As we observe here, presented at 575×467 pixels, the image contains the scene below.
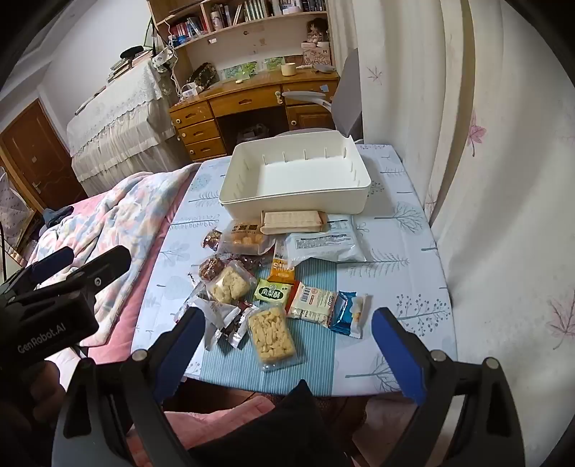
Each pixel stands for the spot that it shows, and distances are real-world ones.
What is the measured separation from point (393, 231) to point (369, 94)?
40.9 cm

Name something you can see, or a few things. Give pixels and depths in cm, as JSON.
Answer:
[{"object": "striped blue runner", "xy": [316, 359], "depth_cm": 31.5}, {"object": "yellow-cube snack tub", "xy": [244, 238], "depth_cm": 41.1}, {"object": "blue wrapper snack", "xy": [344, 312], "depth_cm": 32.8}]

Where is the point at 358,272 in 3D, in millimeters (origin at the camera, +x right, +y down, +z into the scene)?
(128, 46, 387)

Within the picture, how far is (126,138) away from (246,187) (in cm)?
148.7

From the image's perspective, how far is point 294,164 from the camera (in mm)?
585

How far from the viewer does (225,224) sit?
1.652 feet

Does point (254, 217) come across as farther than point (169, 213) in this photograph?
No

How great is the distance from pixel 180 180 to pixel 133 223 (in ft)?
0.929

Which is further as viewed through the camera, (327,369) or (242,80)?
(242,80)

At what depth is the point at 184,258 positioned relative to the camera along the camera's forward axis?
47.0 cm

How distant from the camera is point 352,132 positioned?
0.681 meters

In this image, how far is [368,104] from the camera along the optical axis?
1.698ft

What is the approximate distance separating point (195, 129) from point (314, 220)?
137.8 cm

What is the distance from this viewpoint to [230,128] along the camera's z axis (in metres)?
1.455

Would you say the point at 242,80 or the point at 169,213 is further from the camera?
the point at 242,80

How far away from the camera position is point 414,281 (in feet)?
1.171

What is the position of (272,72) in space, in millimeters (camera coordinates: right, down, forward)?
(-107, -1218, 1179)

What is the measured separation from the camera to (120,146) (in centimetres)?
126.2
